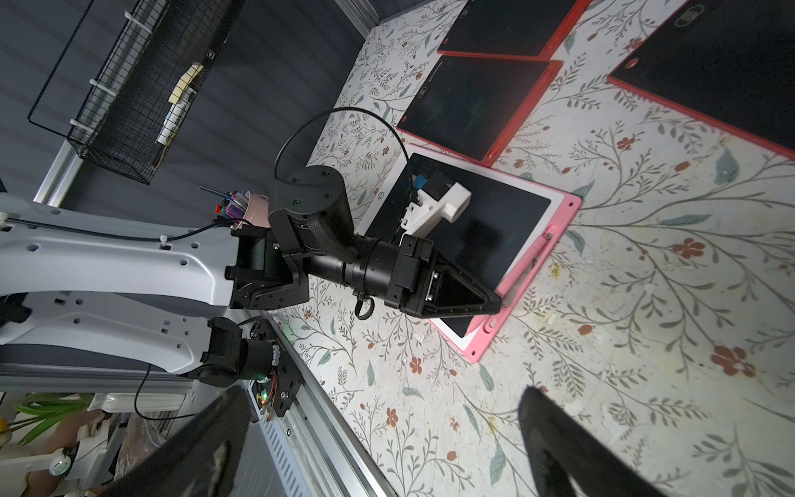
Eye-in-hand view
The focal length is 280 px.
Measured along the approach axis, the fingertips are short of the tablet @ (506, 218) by 23 cm.
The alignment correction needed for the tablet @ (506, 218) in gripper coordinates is 14 cm right and 3 cm down.
